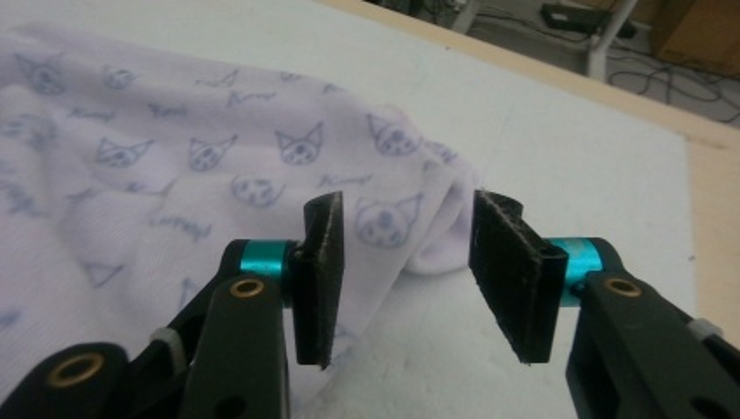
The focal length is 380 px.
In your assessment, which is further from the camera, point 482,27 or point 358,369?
point 482,27

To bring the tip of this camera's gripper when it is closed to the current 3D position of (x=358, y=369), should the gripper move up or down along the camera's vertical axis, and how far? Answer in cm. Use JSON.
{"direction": "down", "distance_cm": 5.9}

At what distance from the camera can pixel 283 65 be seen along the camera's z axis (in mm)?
283

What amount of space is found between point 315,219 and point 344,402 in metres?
0.095

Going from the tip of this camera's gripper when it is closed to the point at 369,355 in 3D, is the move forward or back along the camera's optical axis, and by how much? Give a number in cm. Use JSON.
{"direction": "forward", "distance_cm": 4.7}

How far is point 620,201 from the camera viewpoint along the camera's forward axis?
0.233m

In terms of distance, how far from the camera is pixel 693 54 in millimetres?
1691

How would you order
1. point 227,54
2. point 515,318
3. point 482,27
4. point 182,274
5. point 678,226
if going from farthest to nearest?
point 482,27 > point 227,54 > point 678,226 > point 182,274 > point 515,318

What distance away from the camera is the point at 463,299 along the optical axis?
0.591 ft

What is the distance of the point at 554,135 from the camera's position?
0.873 ft

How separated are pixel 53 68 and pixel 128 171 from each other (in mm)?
79

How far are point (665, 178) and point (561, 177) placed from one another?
76 millimetres

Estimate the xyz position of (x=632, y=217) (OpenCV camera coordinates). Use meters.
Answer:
(0.158, 0.005, 0.226)

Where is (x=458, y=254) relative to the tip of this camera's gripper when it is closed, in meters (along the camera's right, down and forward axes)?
(0.035, 0.016, 0.075)

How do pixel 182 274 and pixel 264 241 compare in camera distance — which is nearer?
pixel 264 241

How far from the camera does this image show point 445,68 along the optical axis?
303 mm

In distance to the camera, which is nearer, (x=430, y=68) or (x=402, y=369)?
(x=402, y=369)

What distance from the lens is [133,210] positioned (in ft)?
0.568

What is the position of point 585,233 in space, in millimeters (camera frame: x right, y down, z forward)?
(122, 14, 214)

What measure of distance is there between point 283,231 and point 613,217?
191 millimetres

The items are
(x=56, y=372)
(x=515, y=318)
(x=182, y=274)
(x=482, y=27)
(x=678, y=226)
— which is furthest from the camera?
(x=482, y=27)

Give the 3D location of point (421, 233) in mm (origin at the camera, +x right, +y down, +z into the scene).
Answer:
(22, 10, 163)

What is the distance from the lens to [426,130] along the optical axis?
0.255m

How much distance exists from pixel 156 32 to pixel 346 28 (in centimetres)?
15.1

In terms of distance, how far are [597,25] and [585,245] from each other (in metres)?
2.192

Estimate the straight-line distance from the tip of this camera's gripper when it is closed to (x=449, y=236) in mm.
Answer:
81

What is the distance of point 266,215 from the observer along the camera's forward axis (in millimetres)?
174
